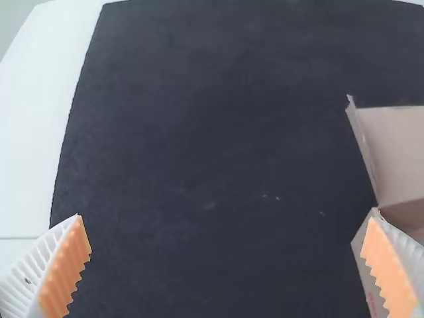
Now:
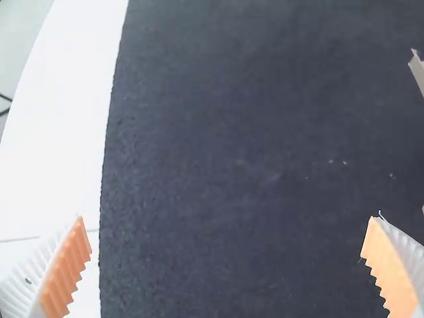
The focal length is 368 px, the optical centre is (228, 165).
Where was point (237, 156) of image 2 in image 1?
[178, 184]
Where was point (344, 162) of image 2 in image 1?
[277, 198]
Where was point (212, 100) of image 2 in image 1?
[160, 132]
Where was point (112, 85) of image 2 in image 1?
[71, 108]
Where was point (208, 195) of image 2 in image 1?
[149, 215]
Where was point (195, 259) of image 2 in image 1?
[134, 271]
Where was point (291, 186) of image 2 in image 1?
[226, 214]
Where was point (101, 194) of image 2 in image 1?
[52, 205]
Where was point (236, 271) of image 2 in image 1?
[172, 285]
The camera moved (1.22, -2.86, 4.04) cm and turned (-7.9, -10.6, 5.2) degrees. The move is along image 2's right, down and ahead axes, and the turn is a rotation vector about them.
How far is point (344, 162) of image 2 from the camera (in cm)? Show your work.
Same point in image 1: (277, 198)
Lens distortion: too large to triangulate
Estimated depth ~ 41.1 cm
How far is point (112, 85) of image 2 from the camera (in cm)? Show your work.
Same point in image 1: (71, 108)
Lens distortion: too large to triangulate
Estimated depth ~ 55.5 cm
